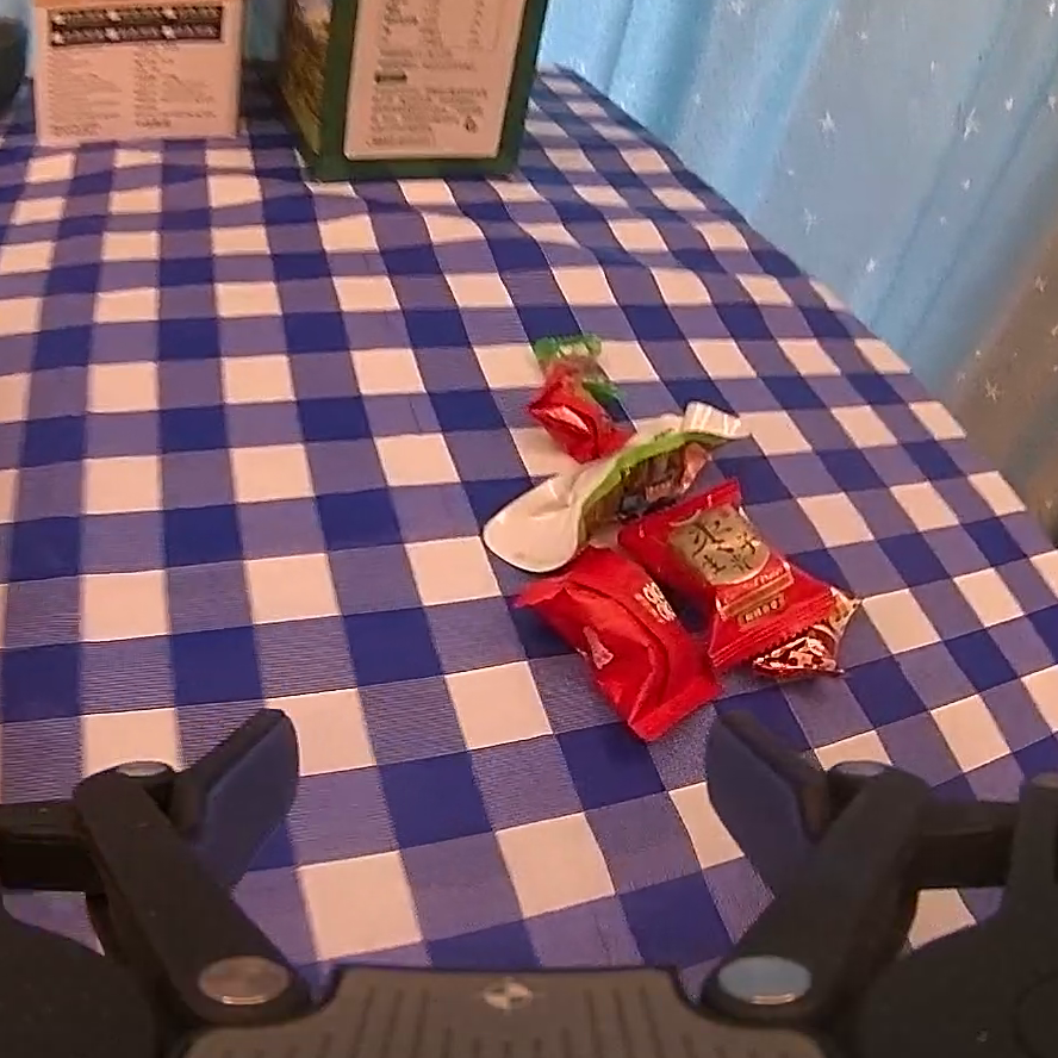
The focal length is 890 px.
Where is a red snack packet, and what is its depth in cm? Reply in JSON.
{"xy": [604, 608], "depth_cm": 27.3}
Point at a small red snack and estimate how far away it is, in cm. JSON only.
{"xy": [565, 409], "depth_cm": 34.6}
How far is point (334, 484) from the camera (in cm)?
32.3
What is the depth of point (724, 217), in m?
0.541
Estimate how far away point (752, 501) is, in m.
0.360
